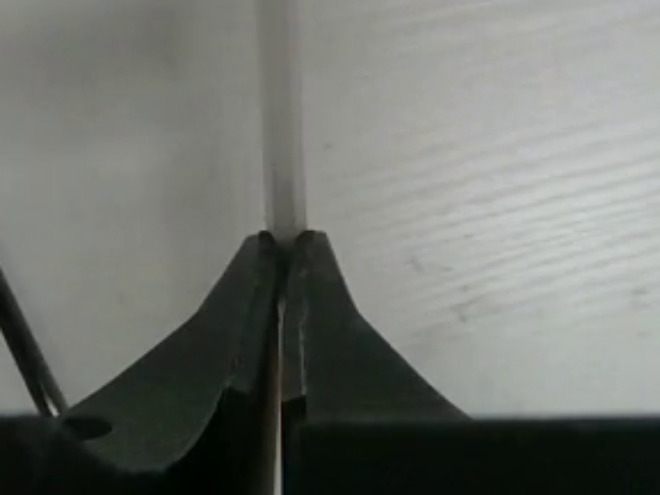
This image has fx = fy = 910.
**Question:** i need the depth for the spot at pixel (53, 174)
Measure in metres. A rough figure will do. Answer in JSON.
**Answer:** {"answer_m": 0.21}

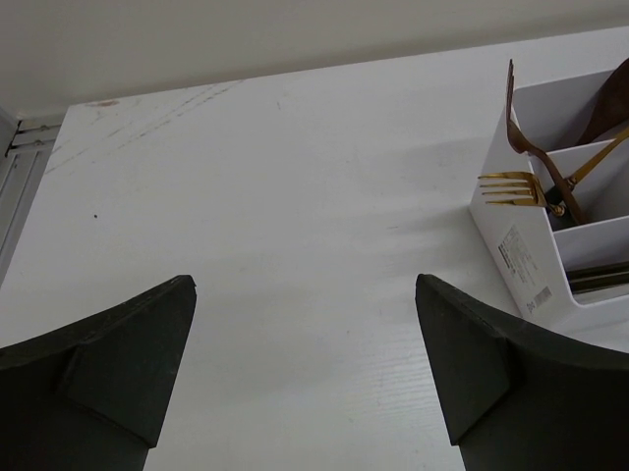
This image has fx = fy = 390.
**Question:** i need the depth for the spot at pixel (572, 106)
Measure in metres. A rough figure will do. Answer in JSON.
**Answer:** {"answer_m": 0.29}

